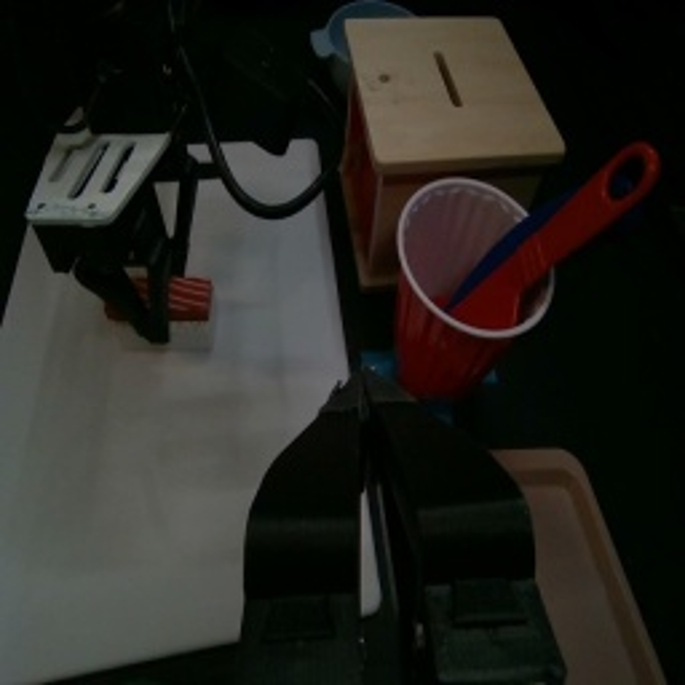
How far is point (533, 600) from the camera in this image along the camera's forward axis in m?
0.071

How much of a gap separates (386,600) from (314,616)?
0.219 m

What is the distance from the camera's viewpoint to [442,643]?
6.7 centimetres

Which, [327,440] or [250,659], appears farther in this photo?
[327,440]

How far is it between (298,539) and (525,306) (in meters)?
0.228

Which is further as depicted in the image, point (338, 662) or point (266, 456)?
point (266, 456)

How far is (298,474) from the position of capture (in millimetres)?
84

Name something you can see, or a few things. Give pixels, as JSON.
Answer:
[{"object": "white mat", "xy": [188, 429]}, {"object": "cup", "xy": [442, 349]}]

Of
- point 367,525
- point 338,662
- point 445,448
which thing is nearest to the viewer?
point 338,662

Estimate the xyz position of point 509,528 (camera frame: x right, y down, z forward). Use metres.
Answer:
(0.029, 0.024, 0.072)

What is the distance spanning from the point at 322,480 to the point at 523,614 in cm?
3.9

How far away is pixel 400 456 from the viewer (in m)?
0.092

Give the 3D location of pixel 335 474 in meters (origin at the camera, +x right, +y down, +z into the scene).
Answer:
(-0.002, 0.020, 0.084)

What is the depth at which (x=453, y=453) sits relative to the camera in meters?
0.089

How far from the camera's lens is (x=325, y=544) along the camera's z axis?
0.236ft

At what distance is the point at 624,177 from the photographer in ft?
0.695

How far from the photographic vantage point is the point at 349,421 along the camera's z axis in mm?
104
